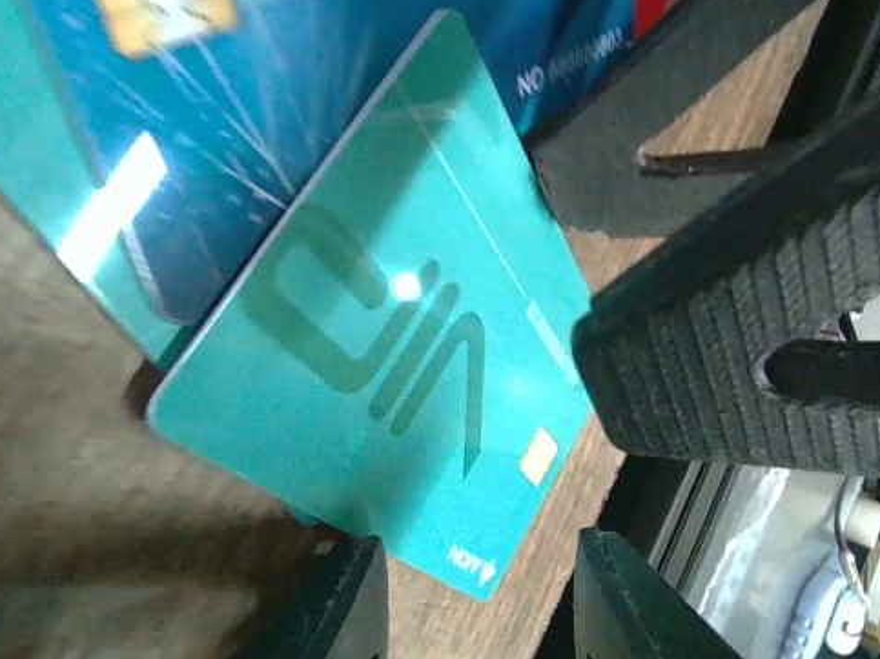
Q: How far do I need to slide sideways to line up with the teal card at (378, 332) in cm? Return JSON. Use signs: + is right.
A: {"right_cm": -1.3}
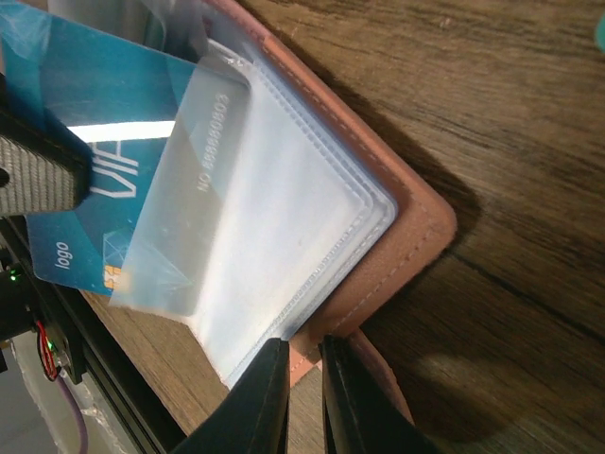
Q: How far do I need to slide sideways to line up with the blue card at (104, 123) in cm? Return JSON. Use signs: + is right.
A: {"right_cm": -4.9}
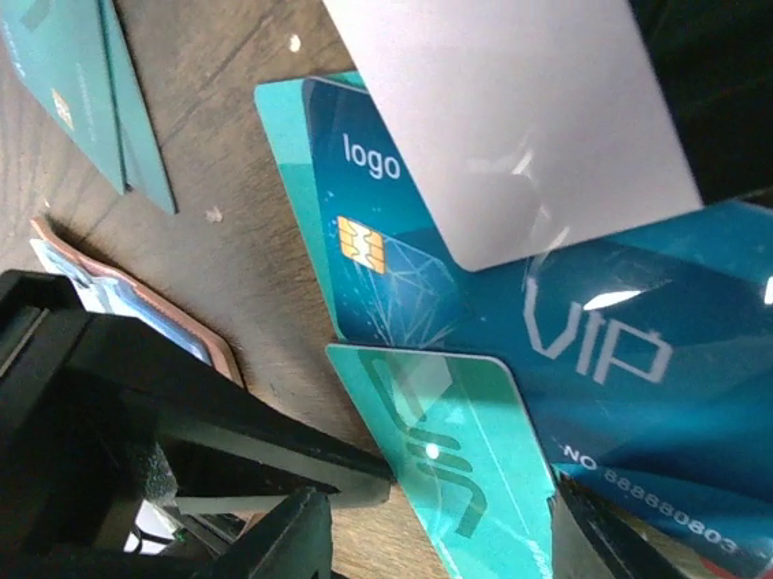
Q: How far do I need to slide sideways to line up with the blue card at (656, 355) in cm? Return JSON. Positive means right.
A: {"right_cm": 2.6}
